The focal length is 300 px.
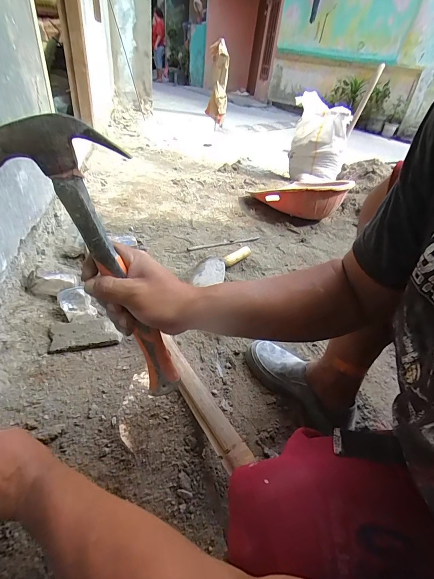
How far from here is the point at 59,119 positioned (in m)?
0.248

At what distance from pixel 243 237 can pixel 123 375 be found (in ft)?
2.353

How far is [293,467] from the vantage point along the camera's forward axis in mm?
265

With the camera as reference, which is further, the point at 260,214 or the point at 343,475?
the point at 260,214

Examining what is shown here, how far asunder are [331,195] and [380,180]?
0.682 meters

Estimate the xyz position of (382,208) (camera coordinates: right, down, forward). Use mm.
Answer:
(173, -84, 315)

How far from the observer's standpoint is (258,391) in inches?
26.52

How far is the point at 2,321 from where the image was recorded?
0.574 m

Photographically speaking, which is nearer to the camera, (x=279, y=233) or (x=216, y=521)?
(x=216, y=521)

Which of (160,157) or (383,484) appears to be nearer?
(383,484)

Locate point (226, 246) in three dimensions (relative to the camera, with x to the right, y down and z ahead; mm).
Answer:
(32, -151, 1051)

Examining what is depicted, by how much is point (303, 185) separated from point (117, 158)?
0.934 meters

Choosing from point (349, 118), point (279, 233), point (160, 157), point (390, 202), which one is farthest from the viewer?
point (160, 157)

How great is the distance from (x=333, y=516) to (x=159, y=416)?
33.4 centimetres

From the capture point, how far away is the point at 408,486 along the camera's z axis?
0.239m

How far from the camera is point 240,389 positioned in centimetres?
67.0

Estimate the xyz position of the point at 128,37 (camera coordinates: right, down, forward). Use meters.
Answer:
(-0.500, -1.419, 1.698)

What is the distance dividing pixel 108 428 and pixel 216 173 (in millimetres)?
1424

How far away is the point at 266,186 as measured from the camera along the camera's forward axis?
5.085 feet

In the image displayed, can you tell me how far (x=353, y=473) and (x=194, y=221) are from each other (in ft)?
3.320

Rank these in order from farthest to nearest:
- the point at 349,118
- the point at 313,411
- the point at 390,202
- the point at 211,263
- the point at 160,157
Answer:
the point at 160,157 > the point at 349,118 > the point at 211,263 > the point at 313,411 > the point at 390,202

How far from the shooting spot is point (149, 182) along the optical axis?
1.393 meters

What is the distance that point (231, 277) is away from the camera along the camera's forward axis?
0.932 m
